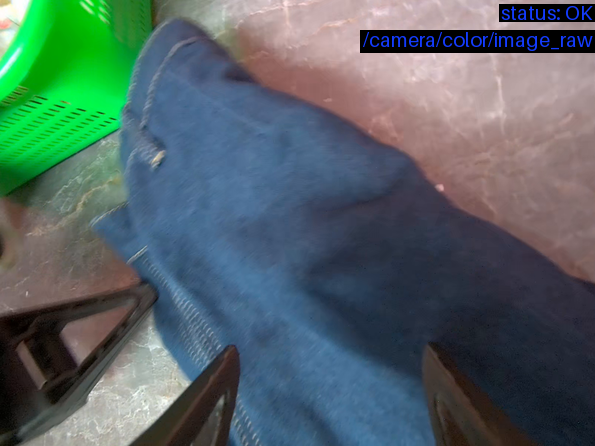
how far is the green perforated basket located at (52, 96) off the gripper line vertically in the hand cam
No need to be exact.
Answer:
Up 8 centimetres
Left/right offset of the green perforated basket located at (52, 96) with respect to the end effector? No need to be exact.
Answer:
Left 20 centimetres
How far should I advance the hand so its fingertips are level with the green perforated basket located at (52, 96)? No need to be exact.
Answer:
15 centimetres
